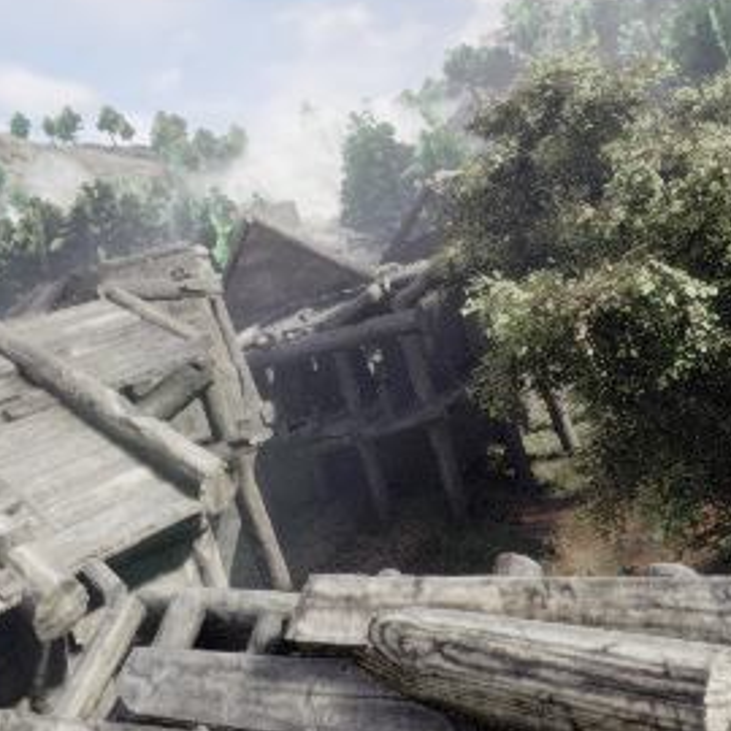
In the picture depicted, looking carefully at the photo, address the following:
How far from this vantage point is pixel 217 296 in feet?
56.5

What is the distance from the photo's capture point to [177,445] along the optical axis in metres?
10.7

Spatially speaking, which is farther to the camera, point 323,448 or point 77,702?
point 323,448

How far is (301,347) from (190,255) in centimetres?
1614

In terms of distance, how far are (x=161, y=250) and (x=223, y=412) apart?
23.9 meters

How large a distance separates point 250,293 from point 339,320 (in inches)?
247

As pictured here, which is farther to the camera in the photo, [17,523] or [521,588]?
[17,523]

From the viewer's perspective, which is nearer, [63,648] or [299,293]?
[63,648]

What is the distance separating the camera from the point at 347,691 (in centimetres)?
446

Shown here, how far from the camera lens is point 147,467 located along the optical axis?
10883mm

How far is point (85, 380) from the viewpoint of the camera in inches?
475

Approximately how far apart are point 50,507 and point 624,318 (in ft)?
21.8

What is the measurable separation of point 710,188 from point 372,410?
49.3 feet

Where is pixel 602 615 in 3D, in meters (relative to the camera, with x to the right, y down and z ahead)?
(1.00, 1.03, 3.93)

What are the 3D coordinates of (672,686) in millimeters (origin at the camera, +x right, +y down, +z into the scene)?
(1010, 1023, 3091)

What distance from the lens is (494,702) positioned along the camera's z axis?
3748 millimetres

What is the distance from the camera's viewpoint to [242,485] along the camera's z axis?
14.4 meters

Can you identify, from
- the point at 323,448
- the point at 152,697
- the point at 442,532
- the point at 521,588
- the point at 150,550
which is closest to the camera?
the point at 521,588

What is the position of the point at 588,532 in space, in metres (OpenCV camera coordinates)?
(4.88, 3.47, 19.95)

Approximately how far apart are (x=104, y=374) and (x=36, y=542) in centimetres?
384

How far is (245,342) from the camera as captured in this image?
83.6ft

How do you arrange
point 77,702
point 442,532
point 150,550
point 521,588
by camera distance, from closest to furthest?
point 521,588, point 77,702, point 150,550, point 442,532

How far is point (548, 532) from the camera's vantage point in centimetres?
2022
